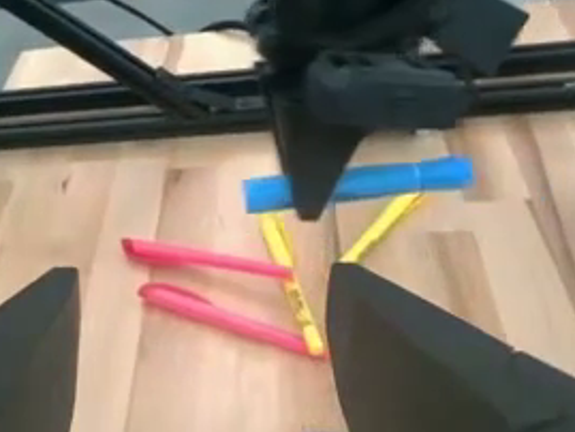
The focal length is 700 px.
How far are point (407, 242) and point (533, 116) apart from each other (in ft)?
0.599

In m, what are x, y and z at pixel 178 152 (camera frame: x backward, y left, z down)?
(-0.613, 0.098, -0.056)

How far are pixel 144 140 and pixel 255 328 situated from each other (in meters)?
0.244

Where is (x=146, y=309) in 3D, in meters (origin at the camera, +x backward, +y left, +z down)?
(-0.489, 0.101, 0.066)

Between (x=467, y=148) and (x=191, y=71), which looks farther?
(x=191, y=71)

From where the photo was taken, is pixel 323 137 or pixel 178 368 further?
pixel 178 368

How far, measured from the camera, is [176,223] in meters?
0.548

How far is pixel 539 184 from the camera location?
1.848 ft

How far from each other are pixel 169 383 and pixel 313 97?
0.811 feet

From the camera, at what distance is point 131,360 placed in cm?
45.8

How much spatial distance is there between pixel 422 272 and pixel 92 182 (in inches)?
11.02

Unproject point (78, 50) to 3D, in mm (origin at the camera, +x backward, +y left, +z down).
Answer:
(-560, 176, -140)

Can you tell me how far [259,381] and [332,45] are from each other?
0.738 feet

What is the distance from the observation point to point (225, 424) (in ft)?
1.396

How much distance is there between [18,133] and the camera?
628mm

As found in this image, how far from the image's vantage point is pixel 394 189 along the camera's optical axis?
1.274 feet

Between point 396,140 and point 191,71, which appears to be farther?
point 191,71

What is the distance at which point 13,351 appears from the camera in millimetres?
70

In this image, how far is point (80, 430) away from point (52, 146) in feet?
0.992

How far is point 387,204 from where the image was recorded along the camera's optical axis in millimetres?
553

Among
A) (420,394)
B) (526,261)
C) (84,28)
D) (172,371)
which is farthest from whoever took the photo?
(84,28)

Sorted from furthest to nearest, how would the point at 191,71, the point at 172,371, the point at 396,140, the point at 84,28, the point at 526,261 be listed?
the point at 191,71
the point at 396,140
the point at 84,28
the point at 526,261
the point at 172,371

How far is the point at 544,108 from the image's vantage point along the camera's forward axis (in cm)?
62.4
